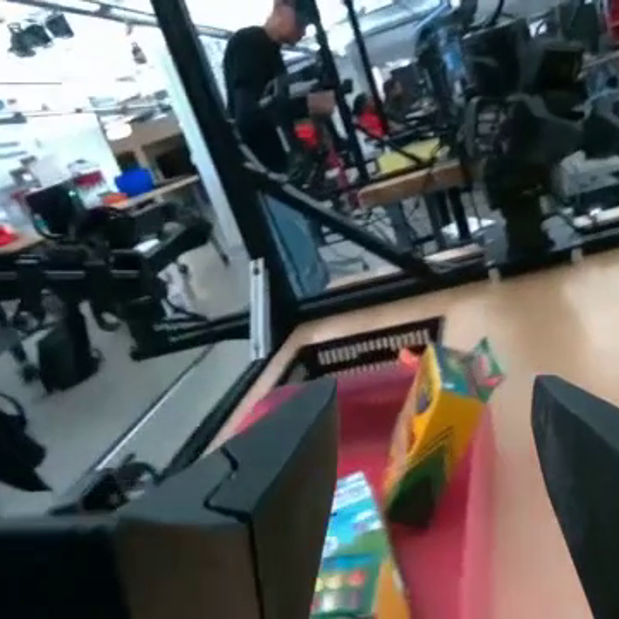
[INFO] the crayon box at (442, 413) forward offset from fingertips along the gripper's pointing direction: 7.3 inches.
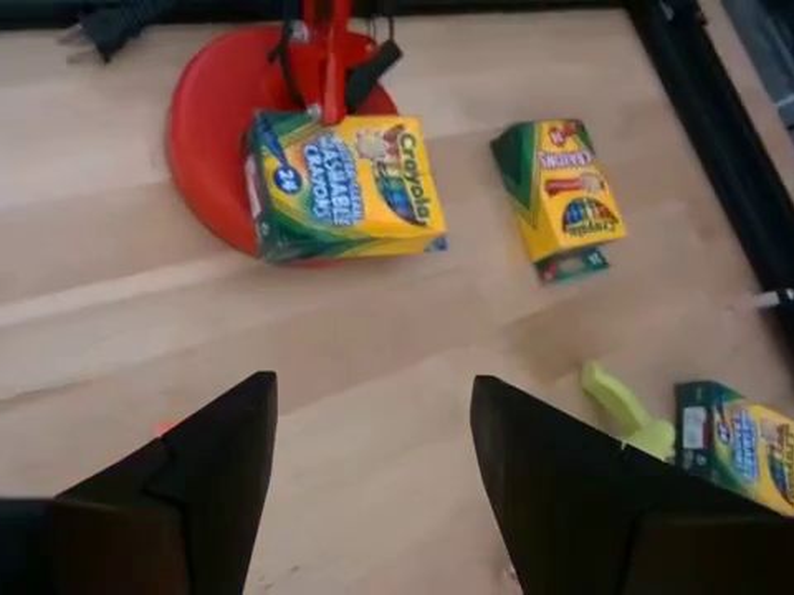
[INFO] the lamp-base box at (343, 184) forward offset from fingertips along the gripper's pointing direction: 7.4 inches.
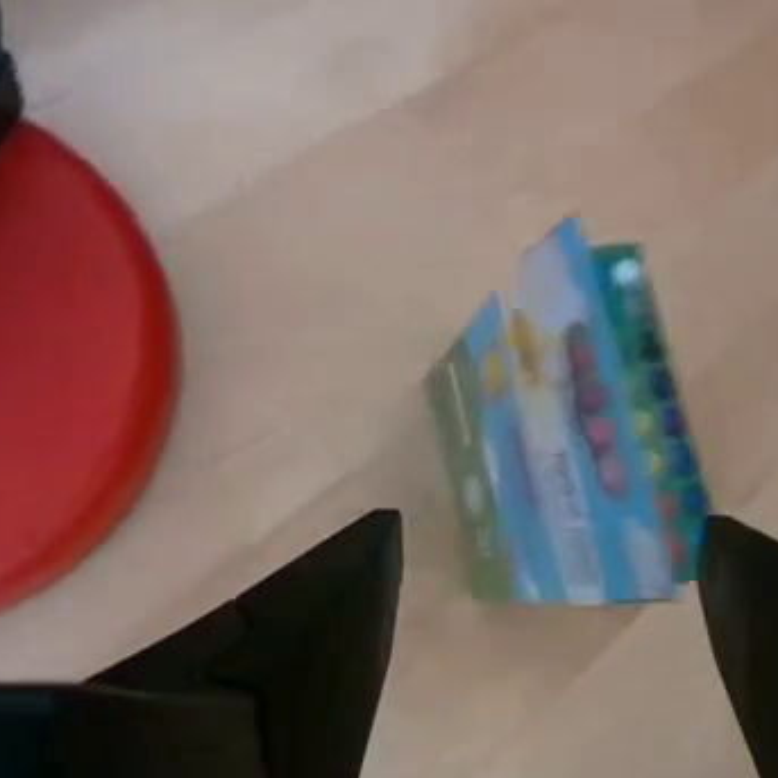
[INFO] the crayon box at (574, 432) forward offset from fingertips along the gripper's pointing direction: 1.5 inches.
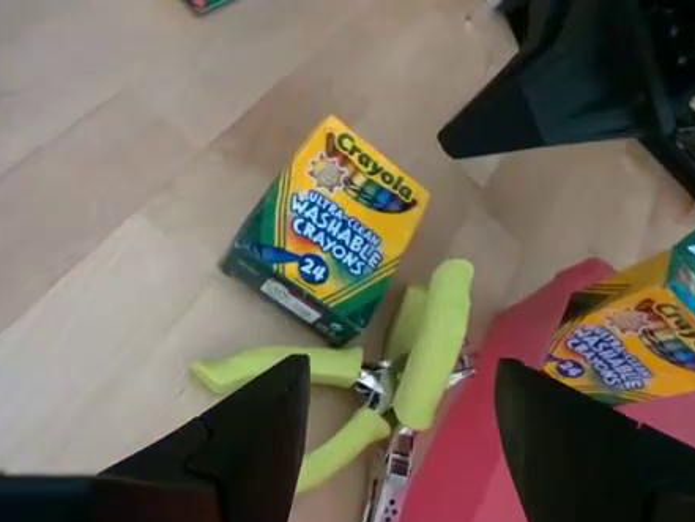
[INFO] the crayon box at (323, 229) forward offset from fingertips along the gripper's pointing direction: 5.9 inches.
